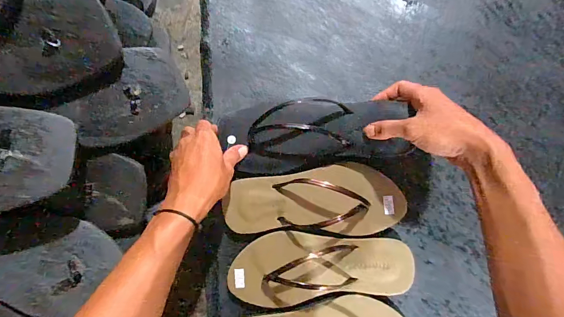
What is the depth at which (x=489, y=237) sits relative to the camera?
1.137 feet

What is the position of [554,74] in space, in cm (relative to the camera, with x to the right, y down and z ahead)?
(36.6, -11.4, 48.3)

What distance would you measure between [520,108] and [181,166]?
1.498 ft

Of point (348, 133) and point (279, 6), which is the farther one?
point (279, 6)

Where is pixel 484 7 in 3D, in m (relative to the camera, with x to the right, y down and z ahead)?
(0.284, -0.215, 0.495)

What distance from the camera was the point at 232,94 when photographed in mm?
487

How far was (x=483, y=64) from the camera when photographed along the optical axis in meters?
0.493

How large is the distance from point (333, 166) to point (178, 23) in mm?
317

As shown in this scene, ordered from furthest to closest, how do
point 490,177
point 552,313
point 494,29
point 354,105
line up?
point 494,29, point 354,105, point 490,177, point 552,313

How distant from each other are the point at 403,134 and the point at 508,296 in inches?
6.87

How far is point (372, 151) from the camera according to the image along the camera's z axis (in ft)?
1.492

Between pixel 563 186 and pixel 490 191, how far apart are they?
0.221 m

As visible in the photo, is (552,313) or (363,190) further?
(363,190)

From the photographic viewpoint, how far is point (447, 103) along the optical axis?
1.296 ft

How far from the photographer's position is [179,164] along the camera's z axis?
0.368 metres

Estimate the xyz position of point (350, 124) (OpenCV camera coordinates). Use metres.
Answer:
(0.088, -0.045, 0.447)

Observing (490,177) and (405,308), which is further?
(405,308)

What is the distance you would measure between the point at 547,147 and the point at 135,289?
52.5 centimetres

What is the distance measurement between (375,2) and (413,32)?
0.071 meters

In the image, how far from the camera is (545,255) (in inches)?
12.22

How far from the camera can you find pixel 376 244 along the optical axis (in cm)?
45.9

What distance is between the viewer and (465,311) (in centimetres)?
47.0

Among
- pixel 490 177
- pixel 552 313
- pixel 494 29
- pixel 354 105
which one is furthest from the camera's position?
pixel 494 29
